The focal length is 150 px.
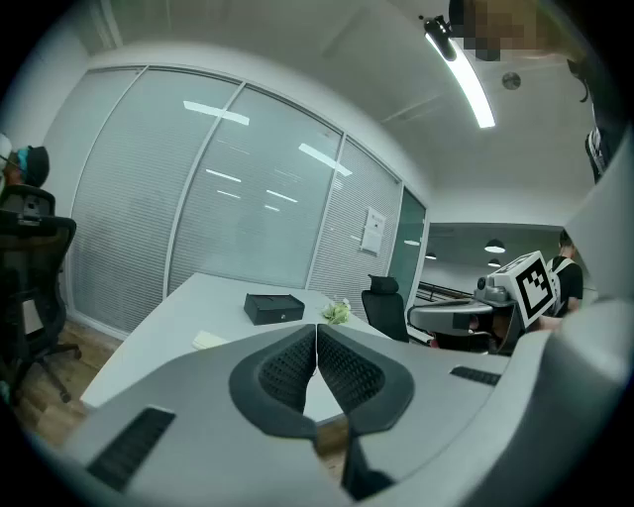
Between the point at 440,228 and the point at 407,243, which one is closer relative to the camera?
the point at 407,243

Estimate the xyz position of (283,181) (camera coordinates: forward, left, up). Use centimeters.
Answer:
(119.2, 29.8, 60.2)

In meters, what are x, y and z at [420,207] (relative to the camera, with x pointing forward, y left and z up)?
(2.582, -2.014, 0.889)

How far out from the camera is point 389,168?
1.871m

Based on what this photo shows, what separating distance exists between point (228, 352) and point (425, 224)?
3467 mm

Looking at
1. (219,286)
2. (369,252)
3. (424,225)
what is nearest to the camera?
(219,286)

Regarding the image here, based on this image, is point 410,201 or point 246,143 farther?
point 410,201

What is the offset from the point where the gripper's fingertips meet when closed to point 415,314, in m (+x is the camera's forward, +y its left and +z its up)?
(0.053, -0.114, -0.025)

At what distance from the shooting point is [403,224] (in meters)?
2.287

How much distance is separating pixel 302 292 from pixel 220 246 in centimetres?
74.4

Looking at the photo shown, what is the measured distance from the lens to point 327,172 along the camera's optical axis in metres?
1.396

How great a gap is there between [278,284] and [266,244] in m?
0.365

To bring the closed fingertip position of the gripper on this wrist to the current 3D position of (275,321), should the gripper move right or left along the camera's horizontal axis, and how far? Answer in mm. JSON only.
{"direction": "left", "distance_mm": 197}

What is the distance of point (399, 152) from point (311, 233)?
86.62 inches

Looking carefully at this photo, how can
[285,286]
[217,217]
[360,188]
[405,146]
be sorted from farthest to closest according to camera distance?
[405,146]
[360,188]
[285,286]
[217,217]

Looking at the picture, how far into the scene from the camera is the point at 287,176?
1.203 metres

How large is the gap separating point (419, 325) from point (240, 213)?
121.6 centimetres

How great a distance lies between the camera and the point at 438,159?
249.2 centimetres

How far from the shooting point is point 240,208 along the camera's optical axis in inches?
41.26

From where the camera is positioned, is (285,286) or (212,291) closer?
(212,291)

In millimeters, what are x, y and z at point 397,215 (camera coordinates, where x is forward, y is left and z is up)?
(2068, -1183, 554)

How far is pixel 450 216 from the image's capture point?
7.774 feet

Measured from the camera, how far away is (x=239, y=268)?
1081 mm

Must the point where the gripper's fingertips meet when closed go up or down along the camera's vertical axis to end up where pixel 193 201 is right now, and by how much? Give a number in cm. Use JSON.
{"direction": "up", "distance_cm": 42.3}

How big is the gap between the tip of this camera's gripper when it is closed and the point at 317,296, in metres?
1.156

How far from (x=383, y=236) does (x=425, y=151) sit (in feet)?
7.968

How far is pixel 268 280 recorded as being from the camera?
3.964 feet
